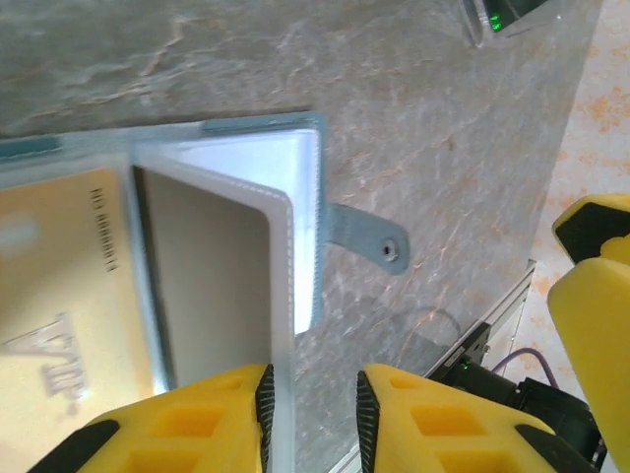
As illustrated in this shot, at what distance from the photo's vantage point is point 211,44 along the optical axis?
122mm

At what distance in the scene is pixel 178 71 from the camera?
0.117 metres

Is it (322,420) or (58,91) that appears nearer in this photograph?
(58,91)

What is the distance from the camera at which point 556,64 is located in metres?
0.398

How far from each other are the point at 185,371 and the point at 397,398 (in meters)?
0.080

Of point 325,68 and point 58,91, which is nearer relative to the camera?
point 58,91

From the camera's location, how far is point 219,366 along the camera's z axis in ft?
0.363

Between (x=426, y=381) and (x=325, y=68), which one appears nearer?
(x=426, y=381)

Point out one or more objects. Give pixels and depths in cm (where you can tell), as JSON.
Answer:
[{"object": "tan card", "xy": [58, 286], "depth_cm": 10.1}, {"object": "clear sleeve", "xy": [211, 266]}, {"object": "holder", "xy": [261, 125], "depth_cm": 14.4}]

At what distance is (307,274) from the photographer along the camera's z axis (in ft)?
0.581

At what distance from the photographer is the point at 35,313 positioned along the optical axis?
98mm

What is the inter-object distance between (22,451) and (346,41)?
182mm

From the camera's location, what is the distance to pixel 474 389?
1.323ft

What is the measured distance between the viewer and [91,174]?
10.0cm

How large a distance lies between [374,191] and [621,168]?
49.6 centimetres

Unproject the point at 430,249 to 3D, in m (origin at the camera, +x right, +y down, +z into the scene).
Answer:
(0.093, 0.010, 0.300)

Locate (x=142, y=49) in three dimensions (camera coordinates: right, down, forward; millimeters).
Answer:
(-47, -53, 108)

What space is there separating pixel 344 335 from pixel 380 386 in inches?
6.59
